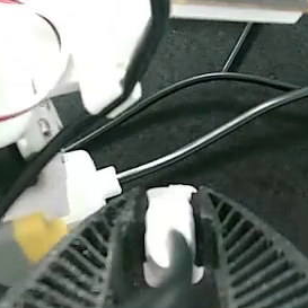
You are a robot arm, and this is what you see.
Prompt: The point at column 114, row 185 farther than the white plug at column 164, row 223 by?
Response: I'd say 7.8 centimetres.

Prompt: The point at column 231, row 107 — depth?
Response: It's about 22.5 centimetres away.

Prompt: Camera-to-point at column 234, row 182 range?
Response: About 21.1 centimetres from the camera.

